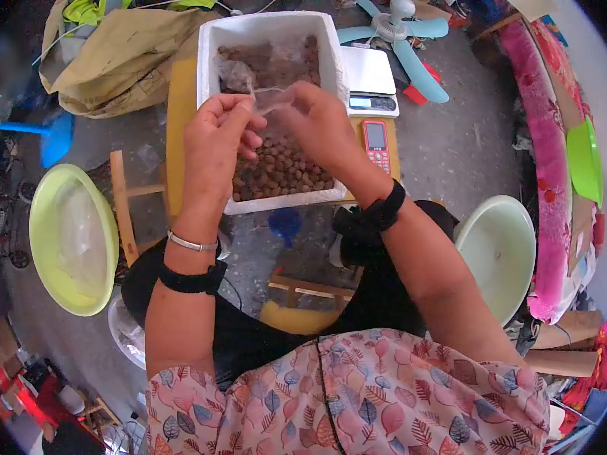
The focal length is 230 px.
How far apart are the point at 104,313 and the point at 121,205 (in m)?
0.56

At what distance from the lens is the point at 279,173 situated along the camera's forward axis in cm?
41.2

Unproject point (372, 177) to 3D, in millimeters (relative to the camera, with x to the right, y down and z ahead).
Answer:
(78, -56, 251)

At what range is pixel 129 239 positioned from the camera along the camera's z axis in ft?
1.35

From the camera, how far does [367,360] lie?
26.0 cm

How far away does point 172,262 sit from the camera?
8.90 inches

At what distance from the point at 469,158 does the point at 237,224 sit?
1074 millimetres

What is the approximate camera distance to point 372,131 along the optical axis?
1.525ft

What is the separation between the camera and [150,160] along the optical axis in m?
0.68

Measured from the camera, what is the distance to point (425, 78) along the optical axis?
1.970 feet

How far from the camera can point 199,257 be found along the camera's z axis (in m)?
0.24

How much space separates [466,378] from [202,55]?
0.53 metres

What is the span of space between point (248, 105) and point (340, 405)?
336mm

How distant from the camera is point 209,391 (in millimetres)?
212

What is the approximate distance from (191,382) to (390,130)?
584mm

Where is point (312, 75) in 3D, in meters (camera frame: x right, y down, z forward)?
(0.017, -0.276, 0.356)

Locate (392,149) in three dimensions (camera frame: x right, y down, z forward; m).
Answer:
(0.199, -0.175, 0.471)

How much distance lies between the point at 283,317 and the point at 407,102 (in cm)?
90.0
